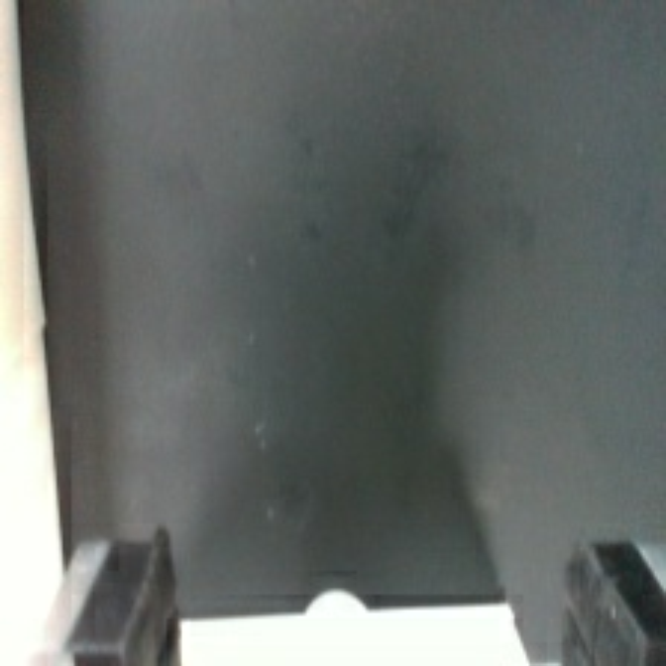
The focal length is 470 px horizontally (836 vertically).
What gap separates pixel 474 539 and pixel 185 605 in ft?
0.289

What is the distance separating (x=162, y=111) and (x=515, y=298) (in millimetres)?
99

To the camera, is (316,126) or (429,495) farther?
(429,495)

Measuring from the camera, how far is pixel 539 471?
14.3cm

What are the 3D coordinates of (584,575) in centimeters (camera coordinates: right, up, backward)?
(4.4, -2.5, -8.5)

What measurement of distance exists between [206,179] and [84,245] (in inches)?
1.28

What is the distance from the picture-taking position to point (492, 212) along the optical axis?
0.129 metres

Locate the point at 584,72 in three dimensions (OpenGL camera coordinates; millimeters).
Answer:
(65, 38, -125)

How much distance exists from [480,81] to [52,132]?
0.355ft

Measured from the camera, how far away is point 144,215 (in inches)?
4.77

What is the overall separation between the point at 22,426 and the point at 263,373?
59mm

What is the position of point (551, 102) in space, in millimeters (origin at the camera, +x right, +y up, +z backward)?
(57, 34, -126)

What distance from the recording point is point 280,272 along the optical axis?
127 mm

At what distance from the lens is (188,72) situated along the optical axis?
0.117 m

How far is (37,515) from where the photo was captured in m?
0.123

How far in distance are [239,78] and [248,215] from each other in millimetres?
19

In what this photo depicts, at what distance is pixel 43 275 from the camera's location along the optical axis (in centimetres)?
12.1

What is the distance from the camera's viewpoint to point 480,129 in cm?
12.5

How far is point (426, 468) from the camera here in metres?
0.140
